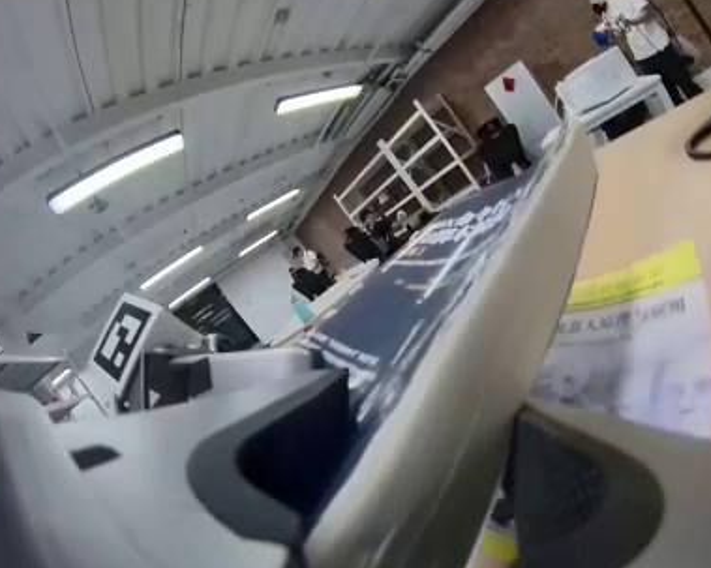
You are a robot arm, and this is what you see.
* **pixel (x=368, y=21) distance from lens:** 232cm
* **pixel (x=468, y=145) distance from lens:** 353cm
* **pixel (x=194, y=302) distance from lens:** 627cm
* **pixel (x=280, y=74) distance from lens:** 227cm
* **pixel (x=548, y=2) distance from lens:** 168cm
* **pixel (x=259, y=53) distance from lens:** 207cm
